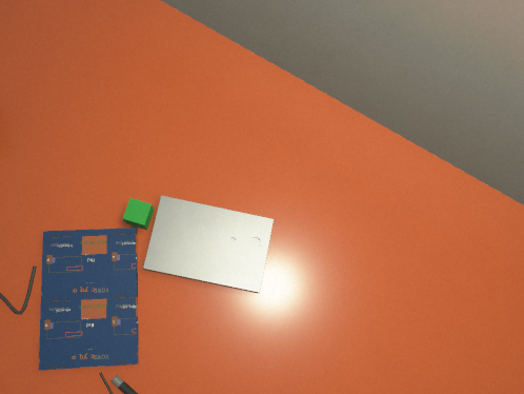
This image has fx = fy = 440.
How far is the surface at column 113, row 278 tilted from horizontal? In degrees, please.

0 deg

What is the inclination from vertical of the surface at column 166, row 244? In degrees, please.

90 deg

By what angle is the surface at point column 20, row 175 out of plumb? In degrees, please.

90 deg

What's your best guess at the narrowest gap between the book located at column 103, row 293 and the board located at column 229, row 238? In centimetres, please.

1cm

